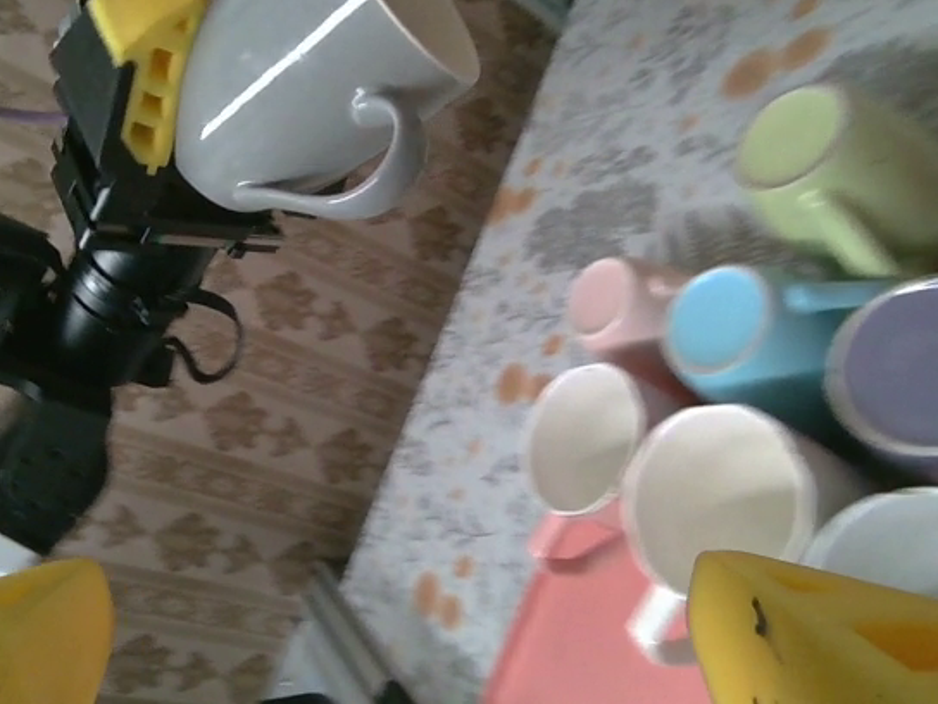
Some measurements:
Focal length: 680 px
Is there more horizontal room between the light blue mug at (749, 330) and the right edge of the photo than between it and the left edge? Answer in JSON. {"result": "no"}
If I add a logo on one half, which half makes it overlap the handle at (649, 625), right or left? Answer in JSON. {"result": "right"}
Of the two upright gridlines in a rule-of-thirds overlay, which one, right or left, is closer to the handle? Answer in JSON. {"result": "right"}
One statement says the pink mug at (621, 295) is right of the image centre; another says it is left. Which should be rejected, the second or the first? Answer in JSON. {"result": "the second"}
